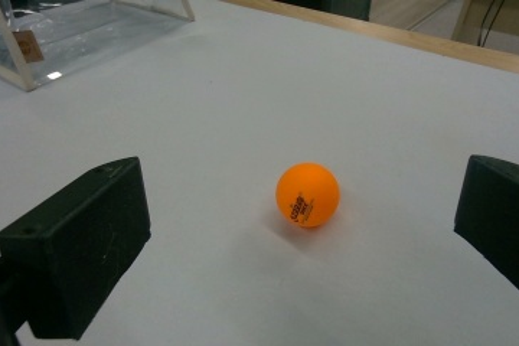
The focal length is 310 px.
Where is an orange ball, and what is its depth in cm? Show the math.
Location: (307, 186)
Endpoints: (307, 163), (307, 227)
Size in pixels = 227 - 163 = 64 px
Real size ≈ 3.8 cm
Distance from the camera = focal length × real size / size in pixels = 310 × 3.8 / 64 = 18.4 cm
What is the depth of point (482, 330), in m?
0.155
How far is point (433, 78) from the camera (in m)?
0.330
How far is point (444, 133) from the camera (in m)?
0.265
